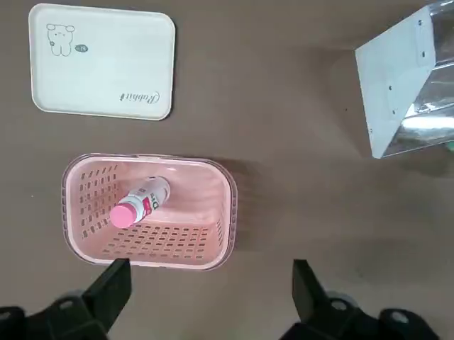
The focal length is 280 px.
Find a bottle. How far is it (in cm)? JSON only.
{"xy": [140, 202], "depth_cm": 46.7}
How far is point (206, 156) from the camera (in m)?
0.626
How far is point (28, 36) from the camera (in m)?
0.589
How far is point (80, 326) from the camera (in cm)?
7.9
